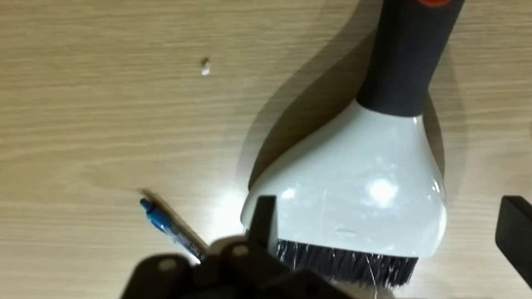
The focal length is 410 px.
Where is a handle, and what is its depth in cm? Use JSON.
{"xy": [420, 10], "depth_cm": 17.5}
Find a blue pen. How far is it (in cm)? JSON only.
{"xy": [158, 217], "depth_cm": 32.0}
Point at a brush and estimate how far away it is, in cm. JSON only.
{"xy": [354, 182], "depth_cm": 24.4}
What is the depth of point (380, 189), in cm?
24.5
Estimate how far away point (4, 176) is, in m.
0.306
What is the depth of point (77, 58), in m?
0.235
